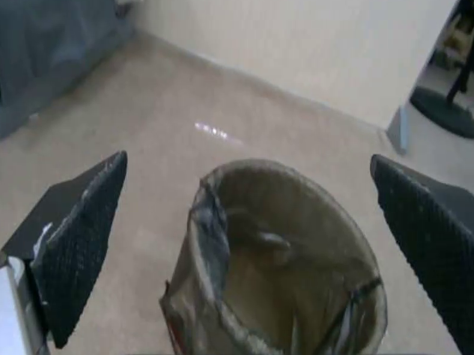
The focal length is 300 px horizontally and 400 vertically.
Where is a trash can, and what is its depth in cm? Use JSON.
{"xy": [282, 267], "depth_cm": 51.4}
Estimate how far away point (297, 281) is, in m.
0.504
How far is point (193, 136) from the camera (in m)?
0.912
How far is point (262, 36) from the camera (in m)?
1.220
